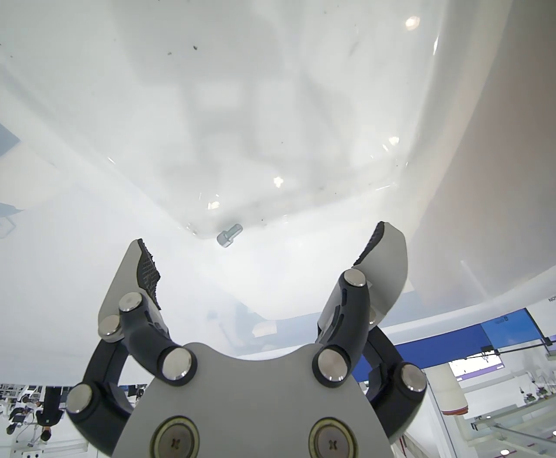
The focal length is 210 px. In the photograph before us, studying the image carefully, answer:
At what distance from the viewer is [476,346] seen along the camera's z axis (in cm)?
53.6

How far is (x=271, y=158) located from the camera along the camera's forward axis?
121 mm

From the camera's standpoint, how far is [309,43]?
0.079 m

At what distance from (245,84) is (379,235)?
0.092 metres

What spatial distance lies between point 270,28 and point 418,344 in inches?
32.69

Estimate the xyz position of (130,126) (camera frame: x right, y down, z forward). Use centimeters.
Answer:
(-6.3, -4.4, 9.4)

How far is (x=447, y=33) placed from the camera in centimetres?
7.7

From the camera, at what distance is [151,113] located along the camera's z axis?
0.300 ft

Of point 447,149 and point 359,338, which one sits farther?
point 447,149

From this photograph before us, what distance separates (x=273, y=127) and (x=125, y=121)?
6.9cm

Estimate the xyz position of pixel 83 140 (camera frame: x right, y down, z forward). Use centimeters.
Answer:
(-8.8, -3.9, 9.6)

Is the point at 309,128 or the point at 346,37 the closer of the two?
the point at 346,37

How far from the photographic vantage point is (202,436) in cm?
4.6

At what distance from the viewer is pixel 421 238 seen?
21.2 cm

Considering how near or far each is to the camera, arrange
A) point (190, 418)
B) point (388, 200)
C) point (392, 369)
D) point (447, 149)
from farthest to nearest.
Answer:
point (388, 200)
point (447, 149)
point (392, 369)
point (190, 418)

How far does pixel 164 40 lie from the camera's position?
0.236 feet

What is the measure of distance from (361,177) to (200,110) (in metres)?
0.110
